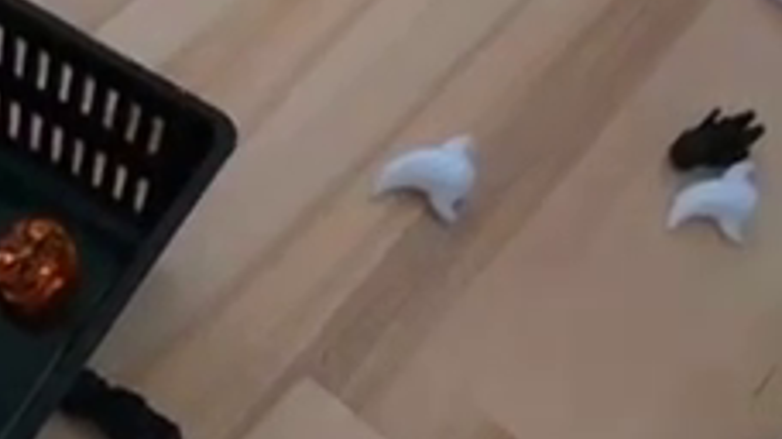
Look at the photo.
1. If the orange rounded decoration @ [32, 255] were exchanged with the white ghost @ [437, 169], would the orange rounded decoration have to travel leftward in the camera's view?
no
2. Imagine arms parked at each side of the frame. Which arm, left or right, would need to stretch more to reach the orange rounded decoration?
right
